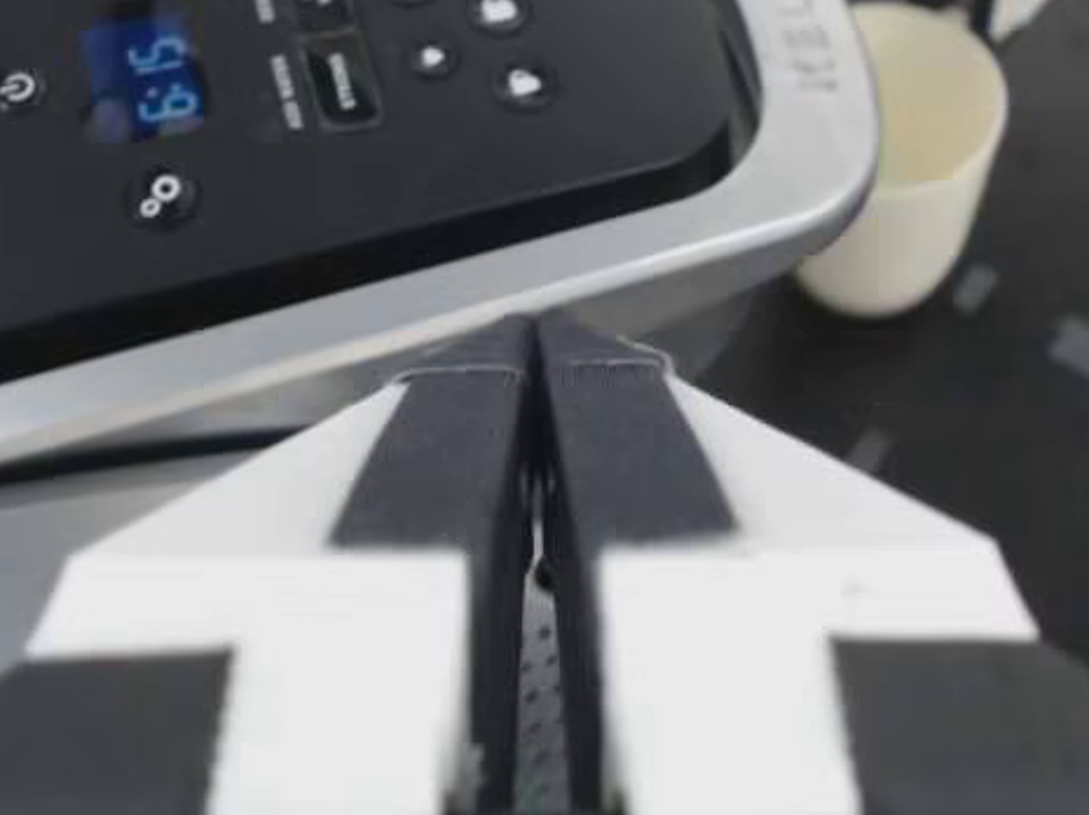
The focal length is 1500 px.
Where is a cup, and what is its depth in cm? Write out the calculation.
Location: (942, 92)
Endpoints: (875, 316), (943, 12)
Apparent size = √((943 - 875)² + (316 - 12)²) = 312 px
Actual size ≈ 11.1 cm
Depth = focal length · actual size / apparent size = 1500 · 11.1 / 312 = 53.4 cm
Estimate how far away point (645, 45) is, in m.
0.25
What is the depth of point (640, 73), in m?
0.25
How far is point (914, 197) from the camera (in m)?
0.46
